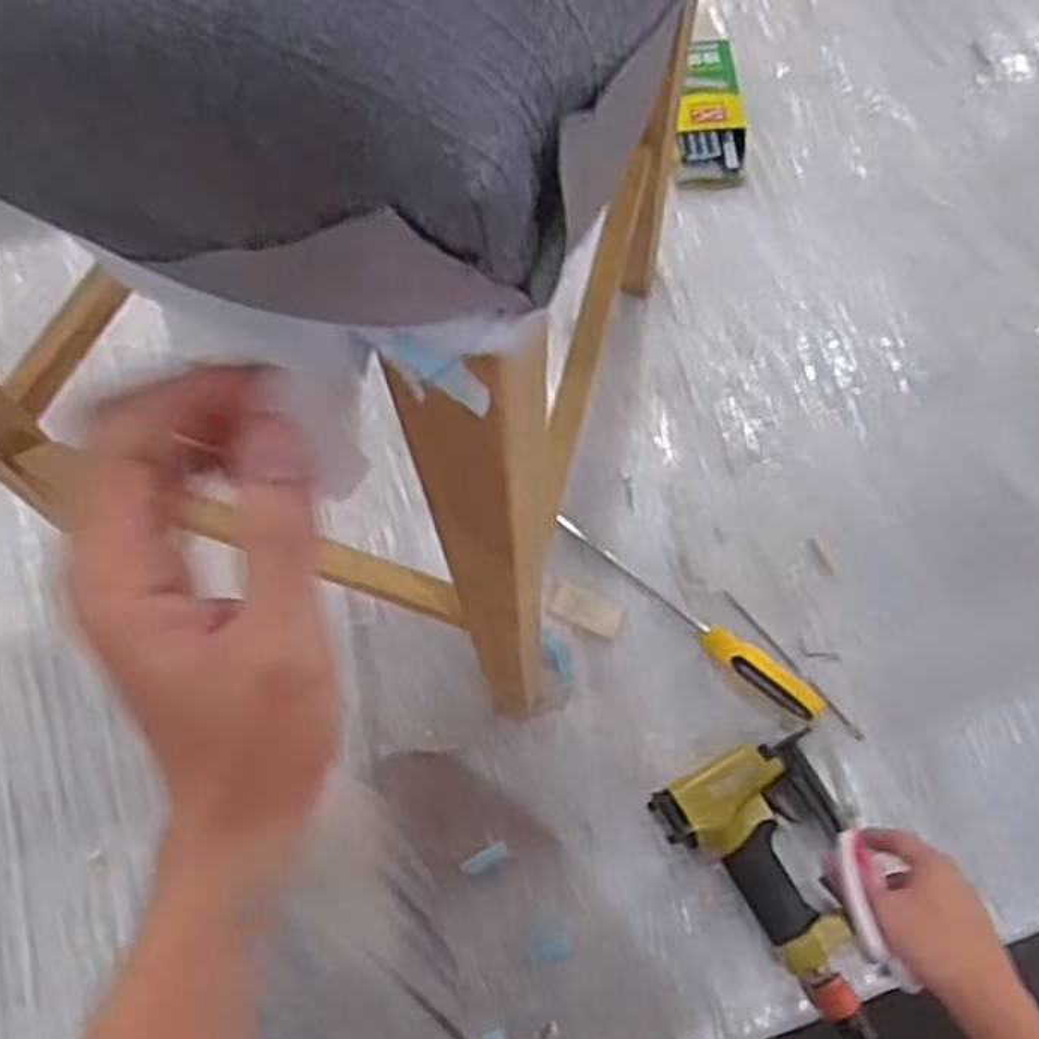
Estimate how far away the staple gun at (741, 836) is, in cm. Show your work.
Edges: (712, 759), (825, 965)
Physical size across the view ≈ 18.2 cm
Apparent size = sqrt((825 - 712)^2 + (965 - 759)^2) = 235 px
Focal length ≈ 1030 px
Distance from the camera = focal length * physical size / apparent size = 1030 * 18.2 / 235 = 79.8 cm
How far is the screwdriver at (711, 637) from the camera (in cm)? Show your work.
Edges: (554, 518), (821, 716)
Physical size across the view ≈ 28.2 cm
Apparent size = sqrt((821 - 554)^2 + (716 - 518)^2) = 332 px
Distance from the camera = focal length * physical size / apparent size = 1030 * 28.2 / 332 = 87.5 cm
